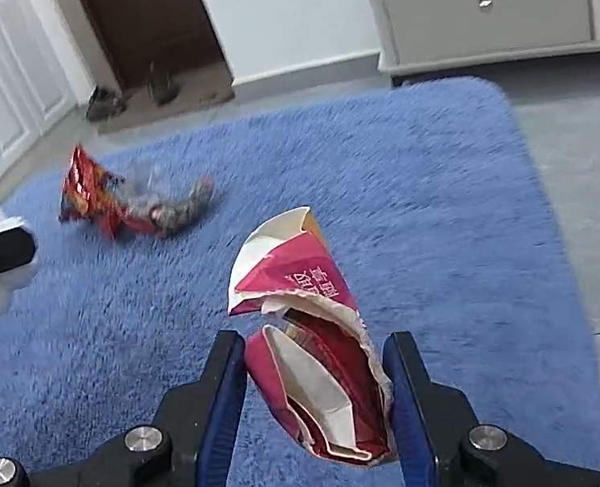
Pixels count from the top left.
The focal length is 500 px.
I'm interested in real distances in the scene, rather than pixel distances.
| point (220, 129) ↔ point (398, 0) distance | 95.1 centimetres |
| estimated 3D distance, point (336, 69) to point (114, 106) | 122.3 centimetres |
| foreground pick, point (220, 129) vs point (114, 106) | Point (220, 129) |
| nearer item, point (336, 69) vs point (50, 376) | Point (50, 376) |
| point (291, 131) to point (50, 376) straight line | 28.3 centimetres |
